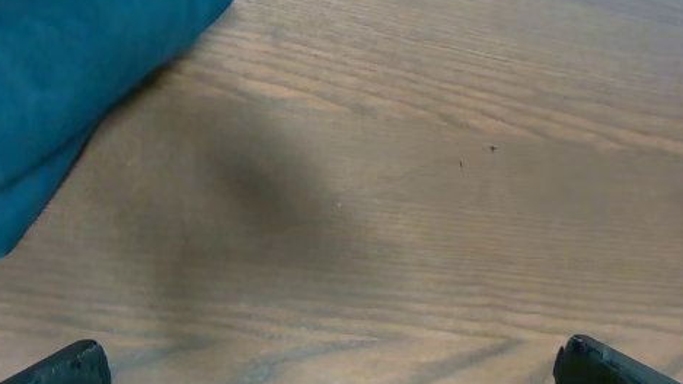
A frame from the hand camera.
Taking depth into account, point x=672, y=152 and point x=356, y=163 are 33.8 centimetres apart.
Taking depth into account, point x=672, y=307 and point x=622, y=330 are 6.1 centimetres apart.
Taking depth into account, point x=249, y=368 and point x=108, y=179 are 15.6 centimetres apart.
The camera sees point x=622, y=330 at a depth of 37.5 centimetres.
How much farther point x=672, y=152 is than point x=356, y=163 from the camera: 10.5 centimetres.
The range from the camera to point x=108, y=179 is 31.4 centimetres.
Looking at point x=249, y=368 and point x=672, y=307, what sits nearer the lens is point x=249, y=368.
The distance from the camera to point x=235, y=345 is 29.4 centimetres.
